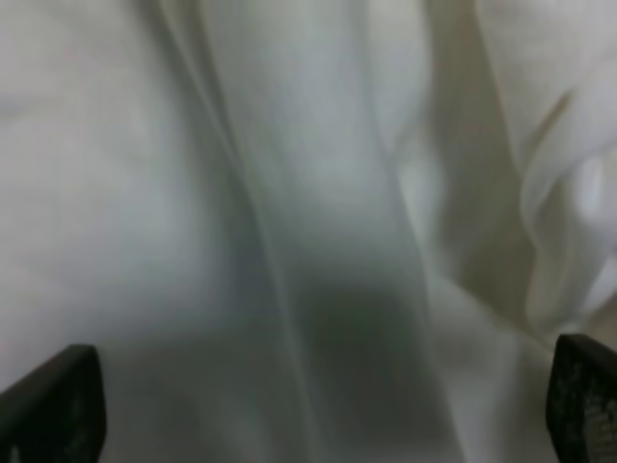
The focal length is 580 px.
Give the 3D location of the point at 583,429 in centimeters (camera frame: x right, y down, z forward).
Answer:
(5.1, 3.6, 10.8)

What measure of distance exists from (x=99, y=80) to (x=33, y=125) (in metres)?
0.015

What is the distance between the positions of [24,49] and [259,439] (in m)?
0.092

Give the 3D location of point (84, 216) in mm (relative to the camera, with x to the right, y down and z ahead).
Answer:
(-44, -4, 117)

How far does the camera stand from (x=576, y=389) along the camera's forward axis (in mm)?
109

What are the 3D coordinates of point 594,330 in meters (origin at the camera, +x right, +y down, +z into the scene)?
(0.059, 0.020, 0.121)

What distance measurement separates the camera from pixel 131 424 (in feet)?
0.433

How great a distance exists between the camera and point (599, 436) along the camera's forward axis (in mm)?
103

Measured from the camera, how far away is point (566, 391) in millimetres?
113

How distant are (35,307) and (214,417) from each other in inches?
1.76

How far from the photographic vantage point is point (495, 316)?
0.405 ft

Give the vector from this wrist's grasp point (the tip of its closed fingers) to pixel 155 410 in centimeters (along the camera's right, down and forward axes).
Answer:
(-3.9, 0.9, 1.2)

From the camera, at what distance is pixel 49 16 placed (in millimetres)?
106

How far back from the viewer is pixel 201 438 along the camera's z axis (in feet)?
0.431

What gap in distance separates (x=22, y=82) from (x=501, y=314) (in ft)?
0.345

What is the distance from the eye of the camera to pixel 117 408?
0.428 feet

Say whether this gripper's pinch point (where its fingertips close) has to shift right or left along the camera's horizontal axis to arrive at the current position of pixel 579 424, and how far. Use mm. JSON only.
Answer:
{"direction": "right", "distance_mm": 46}

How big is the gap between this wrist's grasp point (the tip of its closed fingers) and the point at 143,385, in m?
0.042

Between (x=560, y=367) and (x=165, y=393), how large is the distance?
0.083 meters

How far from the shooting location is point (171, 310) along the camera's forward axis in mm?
125

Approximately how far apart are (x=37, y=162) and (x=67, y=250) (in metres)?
0.018
